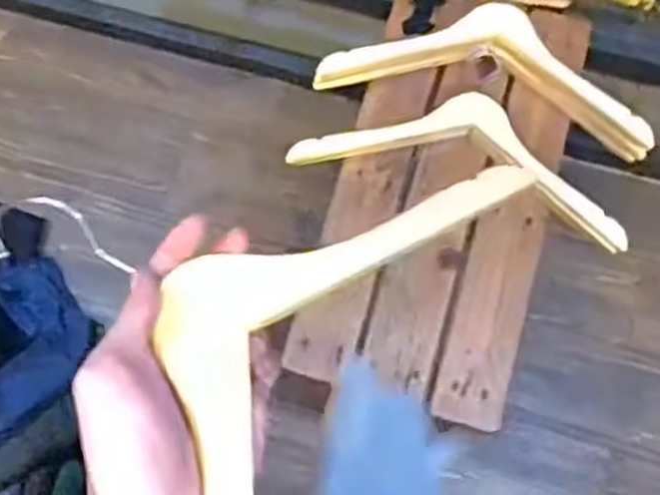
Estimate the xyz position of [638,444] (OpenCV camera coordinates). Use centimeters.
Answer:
(53.3, 34.1, 139.5)

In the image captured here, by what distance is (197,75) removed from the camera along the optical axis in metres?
1.675

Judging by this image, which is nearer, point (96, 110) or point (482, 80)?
point (482, 80)

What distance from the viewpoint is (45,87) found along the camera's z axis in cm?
170.3

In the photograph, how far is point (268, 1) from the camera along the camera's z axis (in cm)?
159.2

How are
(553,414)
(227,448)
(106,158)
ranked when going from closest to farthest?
(227,448) < (553,414) < (106,158)

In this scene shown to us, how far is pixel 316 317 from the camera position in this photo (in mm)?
998

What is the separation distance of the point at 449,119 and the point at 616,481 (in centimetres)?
74.0

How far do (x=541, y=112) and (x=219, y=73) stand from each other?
0.806 metres

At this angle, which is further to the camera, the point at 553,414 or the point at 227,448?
the point at 553,414

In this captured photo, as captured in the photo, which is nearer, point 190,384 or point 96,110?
point 190,384

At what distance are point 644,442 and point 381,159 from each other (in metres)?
0.739

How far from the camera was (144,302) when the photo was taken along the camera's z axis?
35.4 cm

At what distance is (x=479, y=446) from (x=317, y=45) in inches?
32.34

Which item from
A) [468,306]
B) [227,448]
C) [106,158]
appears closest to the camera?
[227,448]

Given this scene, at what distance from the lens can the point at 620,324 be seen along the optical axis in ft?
4.846

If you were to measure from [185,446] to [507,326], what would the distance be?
71.2 centimetres

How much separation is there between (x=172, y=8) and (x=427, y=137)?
935 mm

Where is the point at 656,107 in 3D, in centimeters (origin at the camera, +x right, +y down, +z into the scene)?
(63.6, -27.3, 157.2)

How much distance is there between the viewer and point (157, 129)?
163.3 centimetres

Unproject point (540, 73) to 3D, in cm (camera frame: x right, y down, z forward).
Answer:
(27.4, -22.7, 104.8)

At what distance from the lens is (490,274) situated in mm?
1012

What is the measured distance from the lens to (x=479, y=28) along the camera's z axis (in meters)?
1.049
